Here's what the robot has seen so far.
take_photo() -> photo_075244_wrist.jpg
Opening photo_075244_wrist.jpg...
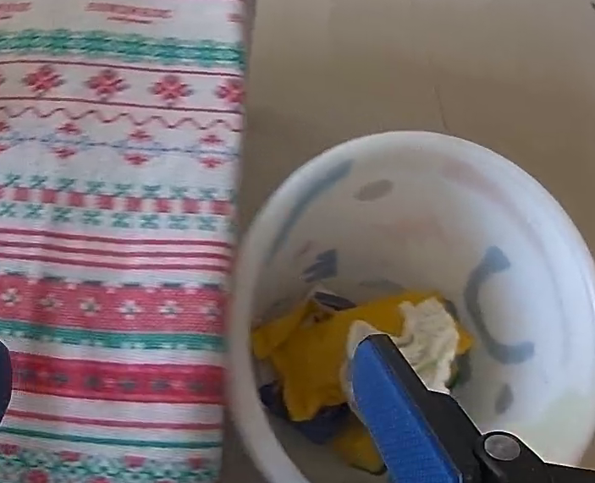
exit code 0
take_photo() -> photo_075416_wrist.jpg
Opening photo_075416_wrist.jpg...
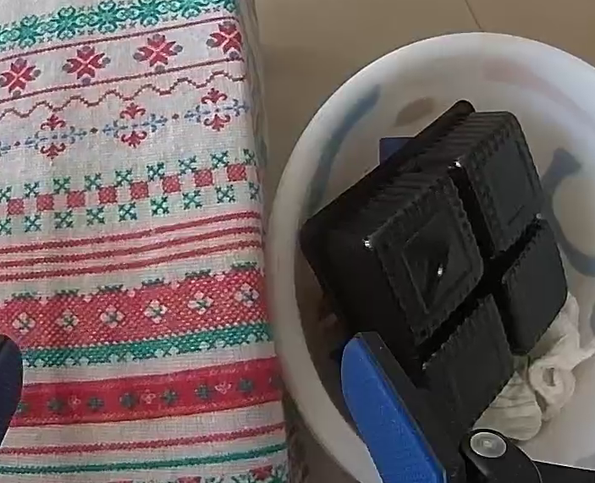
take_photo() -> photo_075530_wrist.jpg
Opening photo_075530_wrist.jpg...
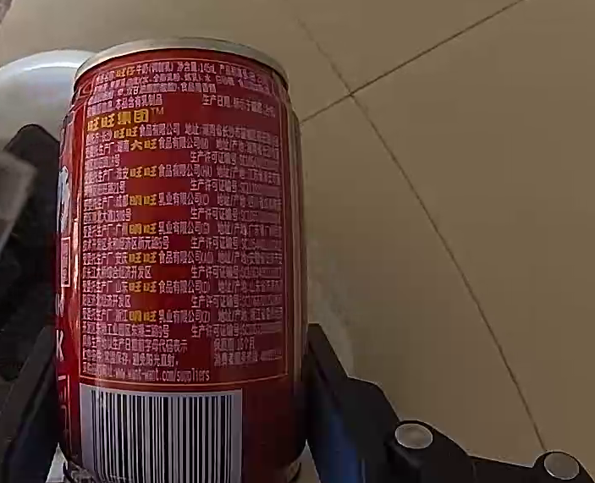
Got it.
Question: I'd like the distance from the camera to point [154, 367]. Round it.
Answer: Roughly 8cm

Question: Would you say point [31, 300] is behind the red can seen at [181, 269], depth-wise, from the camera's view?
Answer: Yes

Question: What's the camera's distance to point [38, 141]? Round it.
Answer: Roughly 22cm

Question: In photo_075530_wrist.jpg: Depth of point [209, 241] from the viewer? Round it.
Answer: Roughly 9cm

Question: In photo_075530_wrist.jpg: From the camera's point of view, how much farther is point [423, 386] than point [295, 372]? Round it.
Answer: Roughly 34cm

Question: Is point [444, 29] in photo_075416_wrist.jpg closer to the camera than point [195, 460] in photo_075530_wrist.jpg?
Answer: No

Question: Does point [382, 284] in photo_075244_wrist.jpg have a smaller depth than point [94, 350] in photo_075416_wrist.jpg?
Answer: No

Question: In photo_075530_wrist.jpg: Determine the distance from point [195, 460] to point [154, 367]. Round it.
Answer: Roughly 2cm

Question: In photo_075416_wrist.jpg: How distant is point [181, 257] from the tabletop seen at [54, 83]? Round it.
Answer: Roughly 8cm

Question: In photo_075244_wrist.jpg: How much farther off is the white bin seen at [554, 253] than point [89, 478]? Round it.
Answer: Roughly 10cm

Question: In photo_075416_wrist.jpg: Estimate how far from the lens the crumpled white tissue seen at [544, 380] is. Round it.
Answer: Roughly 23cm

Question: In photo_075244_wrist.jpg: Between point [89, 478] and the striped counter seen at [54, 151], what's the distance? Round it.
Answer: Roughly 12cm

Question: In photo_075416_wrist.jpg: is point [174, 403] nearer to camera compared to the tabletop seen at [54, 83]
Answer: Yes

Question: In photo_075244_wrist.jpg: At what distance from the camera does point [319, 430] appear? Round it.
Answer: Roughly 34cm

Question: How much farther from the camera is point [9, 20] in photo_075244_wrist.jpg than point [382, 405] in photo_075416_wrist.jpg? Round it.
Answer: 11cm

